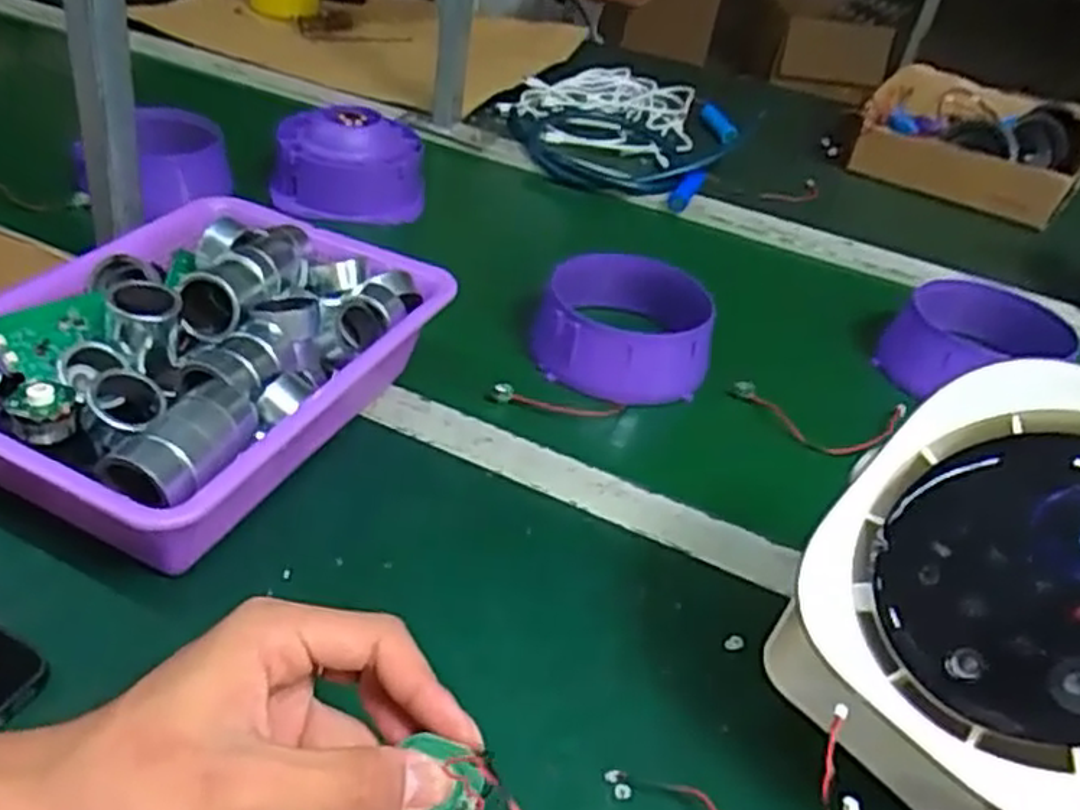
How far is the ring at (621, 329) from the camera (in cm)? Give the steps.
Edge pixels: (529, 329), (714, 329)
Actual size ≈ 13.1 cm
Apparent size = 714 - 529 = 185 px
Focal length ≈ 910 px
Depth = focal length * actual size / apparent size = 910 * 13.1 / 185 = 64.4 cm
